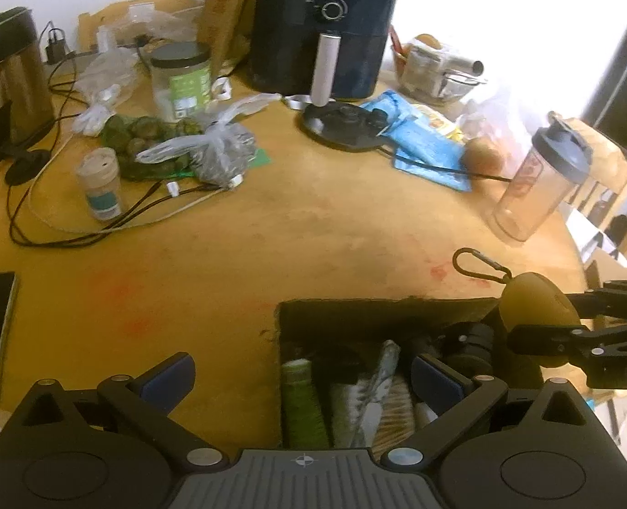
Query: Check whether the distance from the camera to the spot at pixel [31, 320] is below 0.2 metres.
Result: nope
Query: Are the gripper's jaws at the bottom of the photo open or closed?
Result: Open
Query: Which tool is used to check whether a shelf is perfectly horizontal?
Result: A spirit level
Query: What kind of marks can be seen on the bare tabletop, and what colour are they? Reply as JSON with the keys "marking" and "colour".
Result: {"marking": "smudged stains", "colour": "red"}
Query: Judging by depth only, is the spot at pixel [206, 92] nearer to the viewer than the dark open box near [389, 310]?
Result: nope
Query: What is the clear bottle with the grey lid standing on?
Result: The wooden table
Query: How far back from the lens is the spot near [302, 403]?
Result: The spot near [302, 403] sits about 0.211 metres away.
